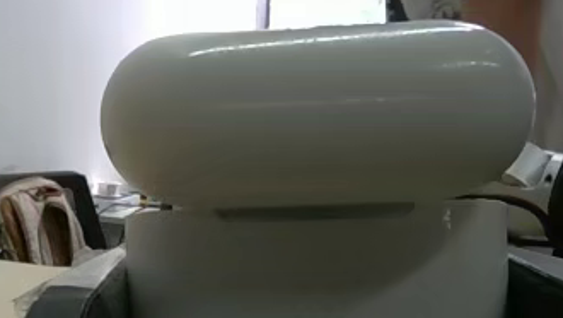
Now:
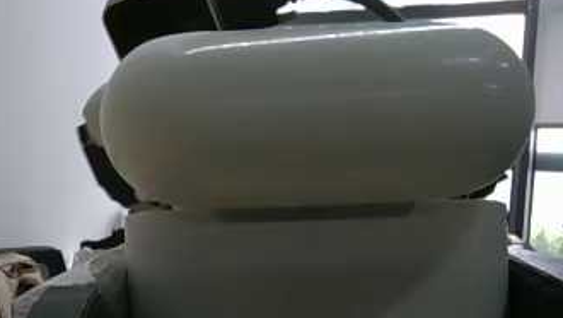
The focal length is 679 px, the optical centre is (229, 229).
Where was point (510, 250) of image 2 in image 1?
on the gripper
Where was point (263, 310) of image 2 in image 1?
moved
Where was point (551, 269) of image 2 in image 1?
on the gripper
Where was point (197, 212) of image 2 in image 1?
on the gripper
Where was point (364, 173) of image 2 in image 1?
on the gripper
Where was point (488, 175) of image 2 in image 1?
on the gripper
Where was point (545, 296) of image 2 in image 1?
on the gripper
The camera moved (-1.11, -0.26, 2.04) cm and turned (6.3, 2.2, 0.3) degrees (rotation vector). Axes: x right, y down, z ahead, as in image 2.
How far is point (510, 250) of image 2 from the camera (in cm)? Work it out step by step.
Match in image 1: it moves with the camera, so can't triangulate
Estimated depth ~ 9.4 cm
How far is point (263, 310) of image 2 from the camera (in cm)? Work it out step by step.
Match in image 1: it moved, so can't triangulate
Estimated depth ~ 8.8 cm
